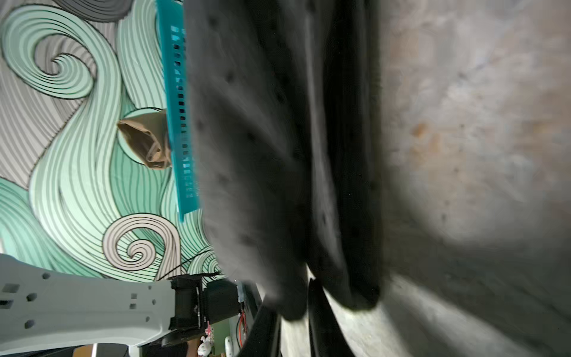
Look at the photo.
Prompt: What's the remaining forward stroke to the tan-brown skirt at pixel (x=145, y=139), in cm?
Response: 26.2 cm

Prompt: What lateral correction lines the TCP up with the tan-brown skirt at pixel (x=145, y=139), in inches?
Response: 9.6 in left

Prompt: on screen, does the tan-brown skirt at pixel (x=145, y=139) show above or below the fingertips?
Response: above

